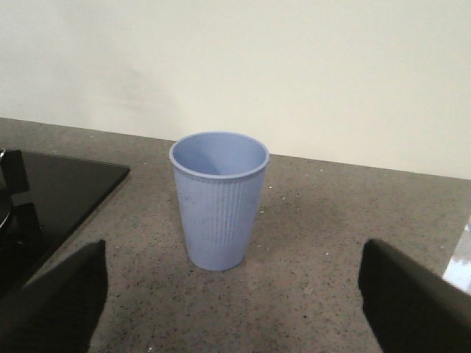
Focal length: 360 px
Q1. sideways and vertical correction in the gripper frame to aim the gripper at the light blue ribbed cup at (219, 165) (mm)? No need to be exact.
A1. left 15 millimeters, down 46 millimeters

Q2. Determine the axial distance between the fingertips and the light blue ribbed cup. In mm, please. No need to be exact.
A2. 222 millimeters

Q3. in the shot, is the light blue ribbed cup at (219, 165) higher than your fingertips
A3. yes

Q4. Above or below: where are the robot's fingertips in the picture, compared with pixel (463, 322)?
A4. above

